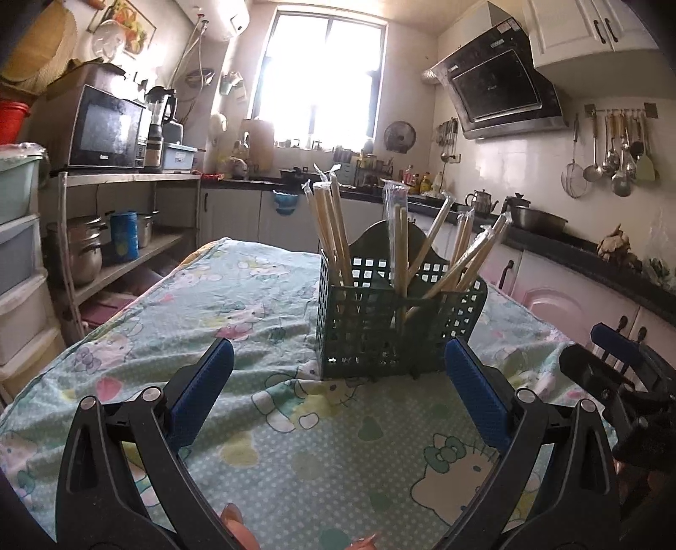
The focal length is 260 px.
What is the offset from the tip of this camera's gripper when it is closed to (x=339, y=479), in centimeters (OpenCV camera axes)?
(0.1, 11.5, 1.1)

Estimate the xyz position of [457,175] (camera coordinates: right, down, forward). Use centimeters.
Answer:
(91.3, -71.4, 174.1)

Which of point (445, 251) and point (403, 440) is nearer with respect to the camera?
point (403, 440)

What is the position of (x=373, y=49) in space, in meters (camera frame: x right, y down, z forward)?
(0.355, -2.182, 1.883)

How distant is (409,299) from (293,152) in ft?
6.967

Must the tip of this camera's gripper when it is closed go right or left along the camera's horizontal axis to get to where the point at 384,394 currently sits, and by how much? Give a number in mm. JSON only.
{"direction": "right", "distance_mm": 47}

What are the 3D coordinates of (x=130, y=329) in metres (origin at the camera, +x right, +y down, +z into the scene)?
(-0.266, 0.076, 0.251)

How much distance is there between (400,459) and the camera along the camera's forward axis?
0.533 ft

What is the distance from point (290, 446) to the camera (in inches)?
6.57

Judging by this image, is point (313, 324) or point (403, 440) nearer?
point (403, 440)

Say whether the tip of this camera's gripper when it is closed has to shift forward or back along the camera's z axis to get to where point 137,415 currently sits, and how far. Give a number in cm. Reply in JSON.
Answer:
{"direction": "back", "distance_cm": 8.0}

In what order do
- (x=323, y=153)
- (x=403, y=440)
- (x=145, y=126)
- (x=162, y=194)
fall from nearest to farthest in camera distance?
(x=403, y=440), (x=145, y=126), (x=162, y=194), (x=323, y=153)

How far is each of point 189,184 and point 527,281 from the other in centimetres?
181.8

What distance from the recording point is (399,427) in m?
0.197

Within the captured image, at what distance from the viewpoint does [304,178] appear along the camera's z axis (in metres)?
1.616

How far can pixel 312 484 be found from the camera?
13.6 cm

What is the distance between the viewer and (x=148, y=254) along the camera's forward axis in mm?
935

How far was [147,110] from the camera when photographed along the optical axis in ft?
2.364

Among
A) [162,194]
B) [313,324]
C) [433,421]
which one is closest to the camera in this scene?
[433,421]

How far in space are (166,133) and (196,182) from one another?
1.316ft

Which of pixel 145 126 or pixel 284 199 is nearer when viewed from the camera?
pixel 145 126

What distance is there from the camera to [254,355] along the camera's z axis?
0.875ft

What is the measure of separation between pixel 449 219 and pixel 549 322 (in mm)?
581

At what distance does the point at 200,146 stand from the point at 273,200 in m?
0.780

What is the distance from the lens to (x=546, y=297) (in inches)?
19.34

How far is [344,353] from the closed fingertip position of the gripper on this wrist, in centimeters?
12.5

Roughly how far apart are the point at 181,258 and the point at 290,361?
161.3 cm
